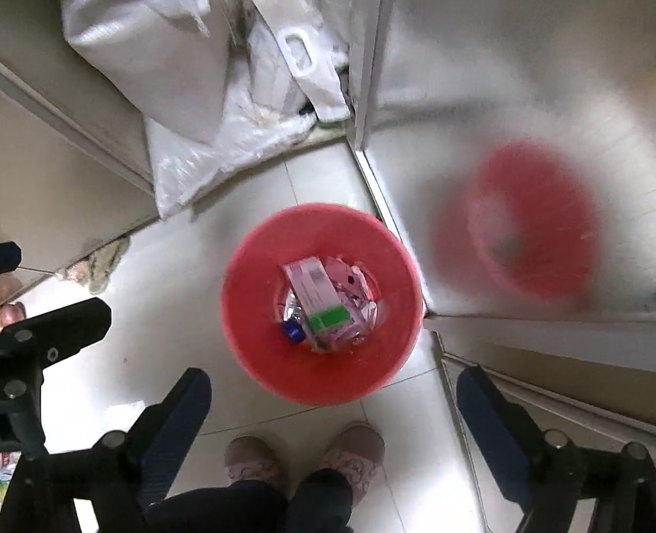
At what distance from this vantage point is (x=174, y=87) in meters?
0.310

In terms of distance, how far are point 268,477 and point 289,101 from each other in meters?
0.569

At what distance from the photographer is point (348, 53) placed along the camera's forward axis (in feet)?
1.068

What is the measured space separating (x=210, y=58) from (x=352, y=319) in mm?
388

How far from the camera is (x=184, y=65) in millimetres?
286

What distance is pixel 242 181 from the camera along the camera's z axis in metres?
0.539

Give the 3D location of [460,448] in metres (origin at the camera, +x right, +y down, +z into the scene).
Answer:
(0.236, 0.323, 0.473)

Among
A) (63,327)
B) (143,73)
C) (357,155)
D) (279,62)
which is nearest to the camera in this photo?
(63,327)

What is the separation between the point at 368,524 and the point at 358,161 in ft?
2.127

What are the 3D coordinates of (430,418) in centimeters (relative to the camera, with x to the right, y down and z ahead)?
(17.3, 25.8, 48.3)

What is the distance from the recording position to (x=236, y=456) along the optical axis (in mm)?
460

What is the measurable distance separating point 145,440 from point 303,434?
0.488 m

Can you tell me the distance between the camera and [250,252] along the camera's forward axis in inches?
13.10

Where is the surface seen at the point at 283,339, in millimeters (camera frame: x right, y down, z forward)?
(-63, 102, 441)

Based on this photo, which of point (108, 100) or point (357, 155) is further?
point (357, 155)

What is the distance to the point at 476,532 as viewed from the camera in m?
0.443

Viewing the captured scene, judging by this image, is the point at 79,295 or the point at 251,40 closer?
the point at 251,40

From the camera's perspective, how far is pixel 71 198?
0.336 metres

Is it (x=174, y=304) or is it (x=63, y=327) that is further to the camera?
(x=174, y=304)

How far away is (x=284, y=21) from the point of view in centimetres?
28.2

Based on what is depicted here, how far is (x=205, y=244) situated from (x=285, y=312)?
0.652 ft

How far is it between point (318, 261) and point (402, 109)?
0.243 m

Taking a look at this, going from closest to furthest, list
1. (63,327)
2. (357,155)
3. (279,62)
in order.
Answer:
1. (63,327)
2. (279,62)
3. (357,155)
